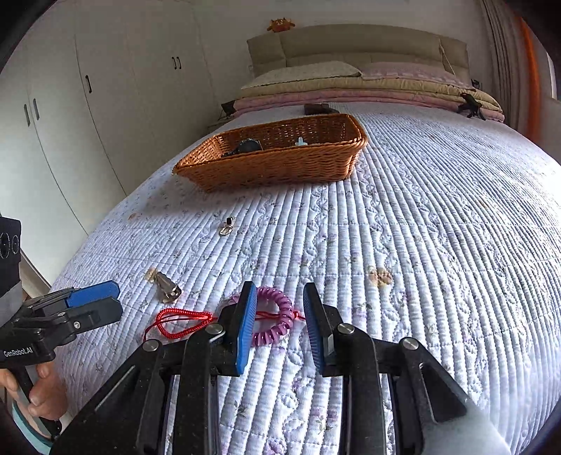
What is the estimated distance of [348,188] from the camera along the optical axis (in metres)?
0.266

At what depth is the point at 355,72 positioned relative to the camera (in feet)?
2.897

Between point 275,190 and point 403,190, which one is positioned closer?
point 403,190

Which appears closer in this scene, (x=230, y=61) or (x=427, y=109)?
(x=427, y=109)

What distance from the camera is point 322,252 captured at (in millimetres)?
193

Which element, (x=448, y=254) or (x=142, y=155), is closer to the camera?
(x=448, y=254)

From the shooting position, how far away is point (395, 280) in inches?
5.96

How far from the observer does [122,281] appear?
21.2cm

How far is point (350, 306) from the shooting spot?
146 millimetres

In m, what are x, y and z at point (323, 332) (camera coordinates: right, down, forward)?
(0.017, 0.039, 0.077)

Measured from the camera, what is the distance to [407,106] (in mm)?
785

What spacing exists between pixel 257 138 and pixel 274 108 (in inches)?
30.24

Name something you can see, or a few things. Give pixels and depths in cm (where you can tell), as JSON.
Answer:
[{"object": "wicker basket", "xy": [280, 164], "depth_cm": 26.5}, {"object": "red cord bracelet", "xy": [182, 320]}, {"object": "purple coil bracelet", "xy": [281, 316]}, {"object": "metal clip", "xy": [168, 288], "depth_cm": 17.8}, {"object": "small ring pendant", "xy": [227, 226]}]

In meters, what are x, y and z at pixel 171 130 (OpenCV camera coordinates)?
(-0.800, -0.762, 1.330)

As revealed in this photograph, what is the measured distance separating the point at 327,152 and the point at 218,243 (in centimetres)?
16.0

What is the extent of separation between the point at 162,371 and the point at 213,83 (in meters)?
2.304

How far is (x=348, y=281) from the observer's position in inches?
6.41

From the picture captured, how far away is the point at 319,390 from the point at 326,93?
1215mm
